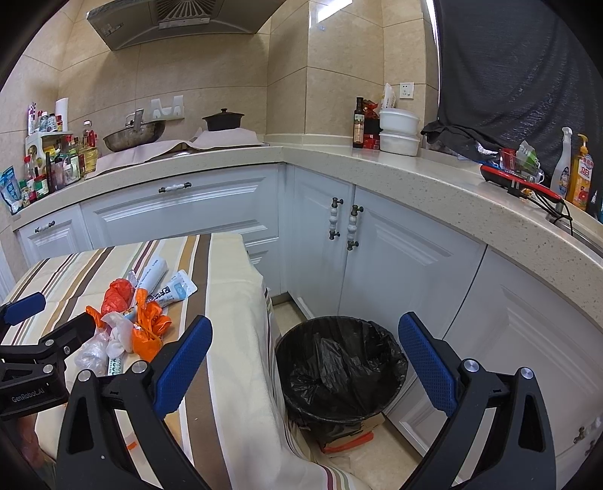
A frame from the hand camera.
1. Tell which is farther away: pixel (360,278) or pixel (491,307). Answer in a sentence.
Comparing how far pixel (360,278) and pixel (491,307) are from the camera, the farther is pixel (360,278).
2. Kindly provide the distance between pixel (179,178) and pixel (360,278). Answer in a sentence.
In the real scene, pixel (179,178) and pixel (360,278) are separated by 655 millimetres, point to point.
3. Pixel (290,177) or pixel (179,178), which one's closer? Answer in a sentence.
Out of pixel (179,178) and pixel (290,177), closest to the camera is pixel (179,178).
